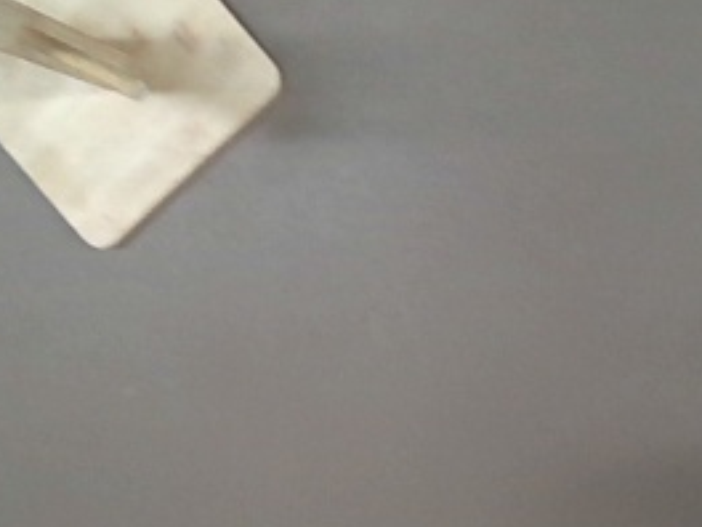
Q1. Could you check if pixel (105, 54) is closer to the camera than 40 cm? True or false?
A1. false

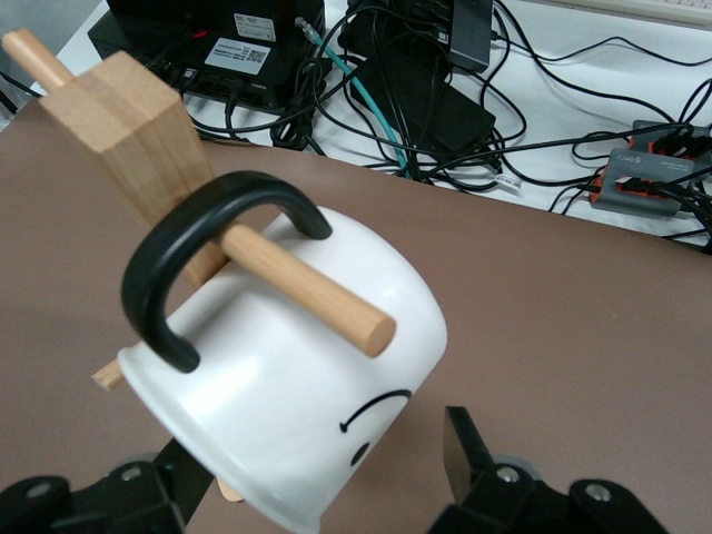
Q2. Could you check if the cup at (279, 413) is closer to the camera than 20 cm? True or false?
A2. true

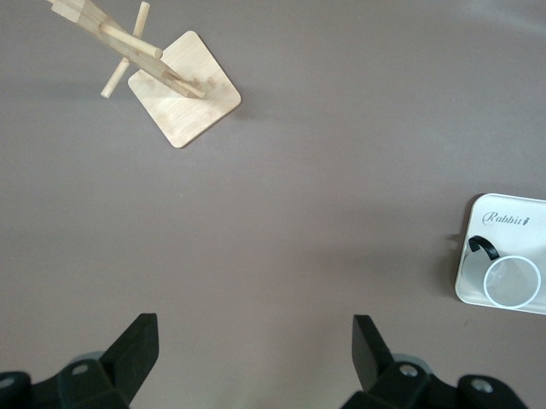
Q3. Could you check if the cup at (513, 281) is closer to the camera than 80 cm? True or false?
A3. true

